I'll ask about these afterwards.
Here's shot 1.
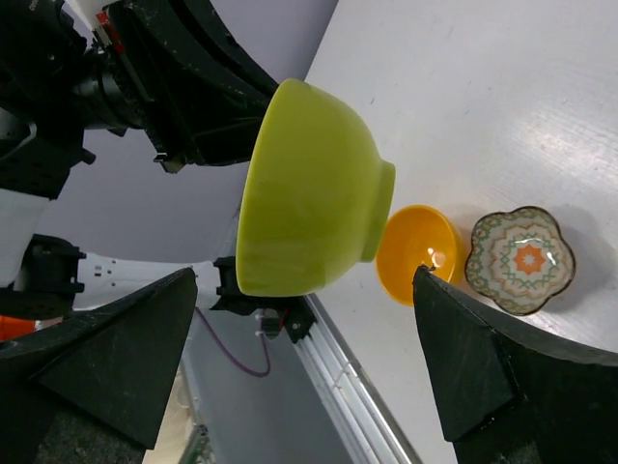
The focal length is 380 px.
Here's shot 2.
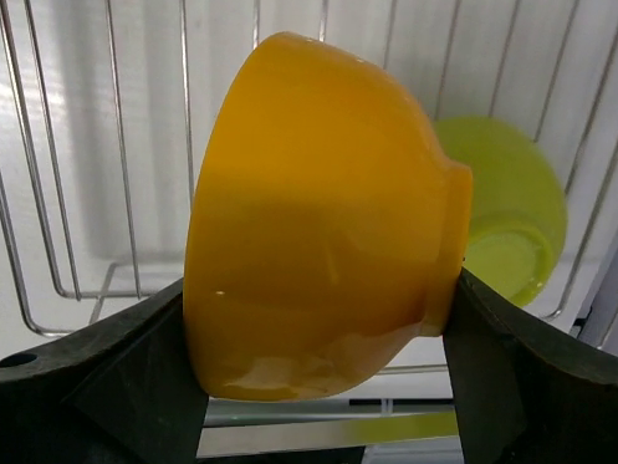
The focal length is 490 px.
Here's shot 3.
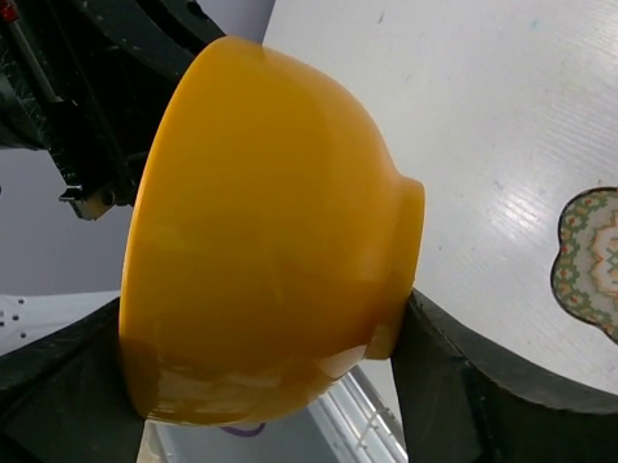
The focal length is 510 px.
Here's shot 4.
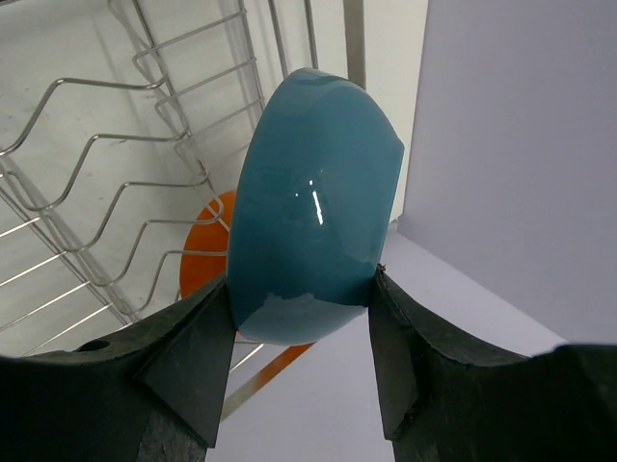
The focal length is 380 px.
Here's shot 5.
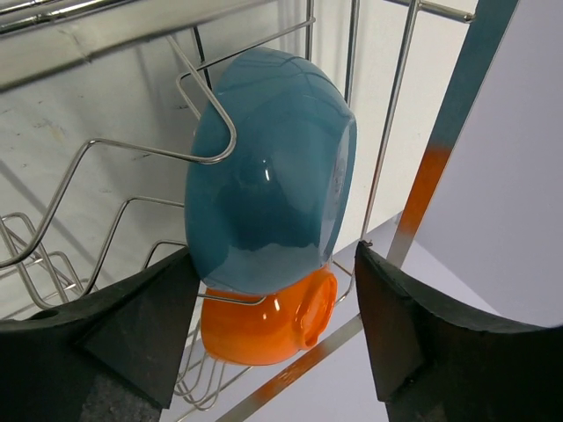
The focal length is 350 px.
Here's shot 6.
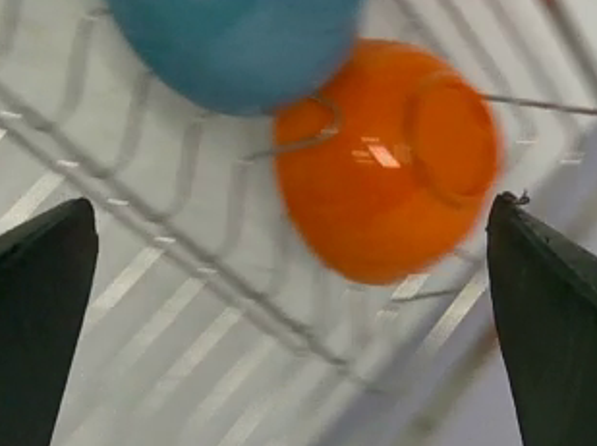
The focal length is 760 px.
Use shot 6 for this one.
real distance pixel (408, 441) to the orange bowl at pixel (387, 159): 142 mm
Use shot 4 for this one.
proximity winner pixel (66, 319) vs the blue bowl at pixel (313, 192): the blue bowl at pixel (313, 192)
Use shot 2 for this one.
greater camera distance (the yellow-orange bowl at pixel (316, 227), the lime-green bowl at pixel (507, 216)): the lime-green bowl
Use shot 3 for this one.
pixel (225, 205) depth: 102 mm
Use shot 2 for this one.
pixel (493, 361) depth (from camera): 88 mm
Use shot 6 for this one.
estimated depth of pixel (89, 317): 380 mm
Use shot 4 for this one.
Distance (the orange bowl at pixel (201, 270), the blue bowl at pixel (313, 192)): 164 mm
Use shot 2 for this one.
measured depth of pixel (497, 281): 224 mm
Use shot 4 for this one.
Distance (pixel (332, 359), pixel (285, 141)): 398 mm
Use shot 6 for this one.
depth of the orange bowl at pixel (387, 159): 307 mm
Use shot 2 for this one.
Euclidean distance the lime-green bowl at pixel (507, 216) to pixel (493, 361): 138 mm
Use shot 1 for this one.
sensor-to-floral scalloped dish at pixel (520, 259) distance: 371 mm
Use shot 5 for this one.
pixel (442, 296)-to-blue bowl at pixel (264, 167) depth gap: 26 mm
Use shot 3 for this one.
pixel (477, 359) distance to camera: 89 mm
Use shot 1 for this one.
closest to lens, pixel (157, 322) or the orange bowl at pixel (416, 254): pixel (157, 322)
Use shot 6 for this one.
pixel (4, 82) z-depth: 315 mm
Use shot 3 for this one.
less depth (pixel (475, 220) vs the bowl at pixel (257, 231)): the bowl at pixel (257, 231)
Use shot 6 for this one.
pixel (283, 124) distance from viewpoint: 311 mm
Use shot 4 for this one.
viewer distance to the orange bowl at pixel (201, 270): 251 mm
